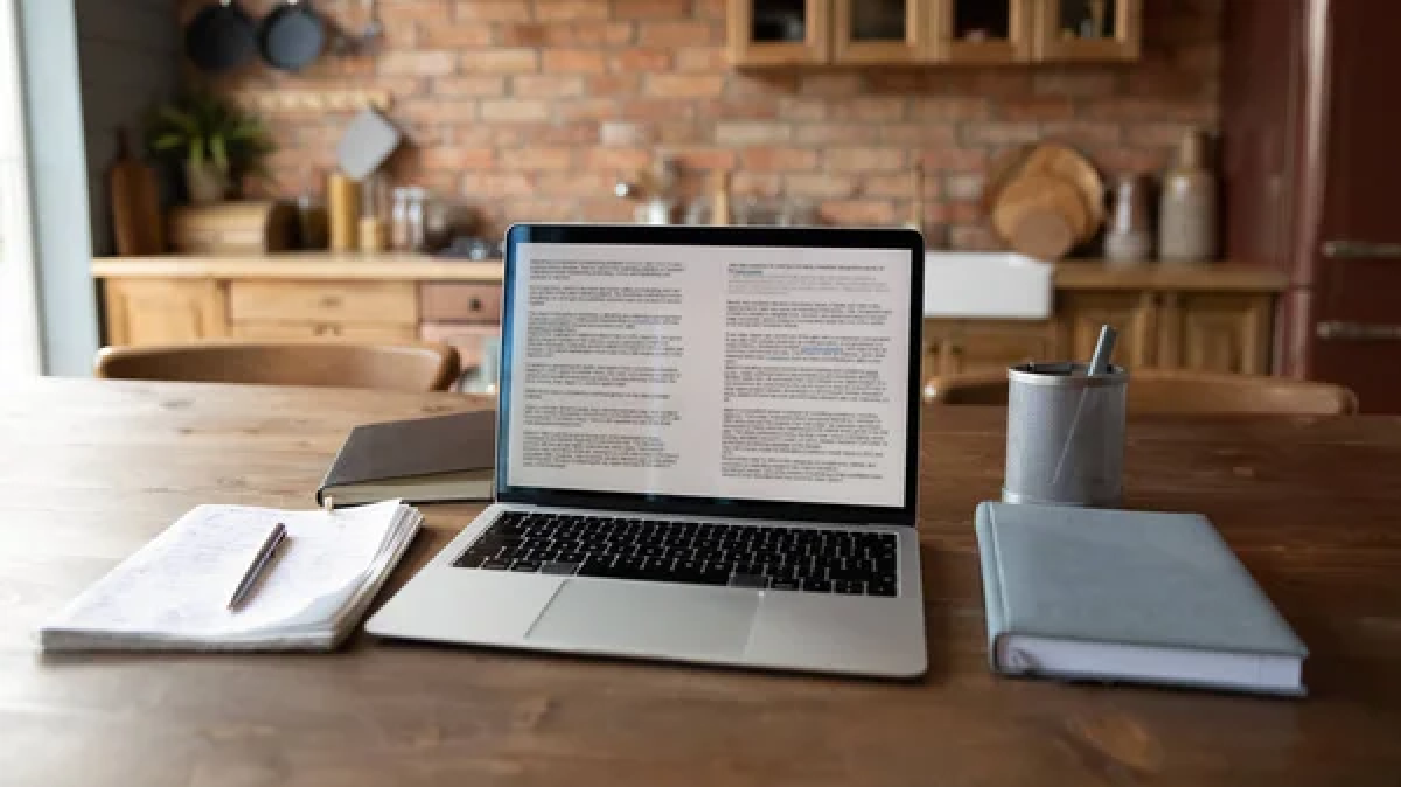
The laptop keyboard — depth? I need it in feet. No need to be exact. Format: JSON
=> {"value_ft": 4}
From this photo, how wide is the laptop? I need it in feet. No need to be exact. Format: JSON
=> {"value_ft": 1}
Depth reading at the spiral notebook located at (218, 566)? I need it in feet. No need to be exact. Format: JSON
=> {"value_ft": 4}
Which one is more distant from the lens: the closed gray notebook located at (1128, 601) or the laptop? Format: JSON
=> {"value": "laptop"}
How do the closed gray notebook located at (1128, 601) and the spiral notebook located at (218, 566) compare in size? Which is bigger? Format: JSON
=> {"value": "spiral notebook"}
